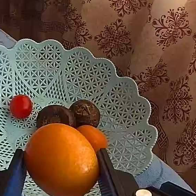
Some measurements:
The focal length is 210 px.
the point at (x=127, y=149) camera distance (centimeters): 23.0
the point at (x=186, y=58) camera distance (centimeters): 53.2
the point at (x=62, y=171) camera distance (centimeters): 9.5
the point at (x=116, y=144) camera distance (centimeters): 24.3
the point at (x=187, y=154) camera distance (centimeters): 45.4
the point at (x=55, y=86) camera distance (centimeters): 28.7
